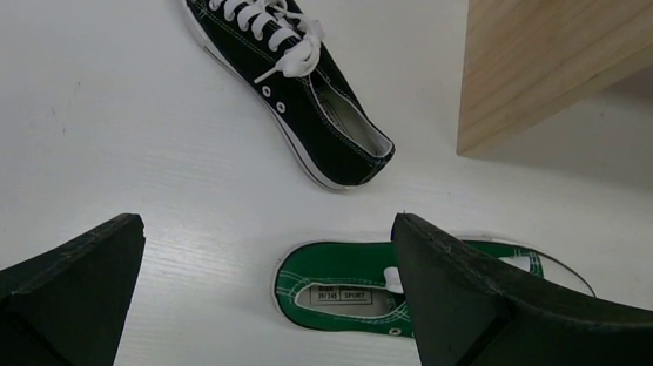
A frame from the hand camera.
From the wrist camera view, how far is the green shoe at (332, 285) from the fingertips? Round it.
17 cm
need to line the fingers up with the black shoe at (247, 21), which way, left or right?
left
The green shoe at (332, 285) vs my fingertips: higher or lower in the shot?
lower
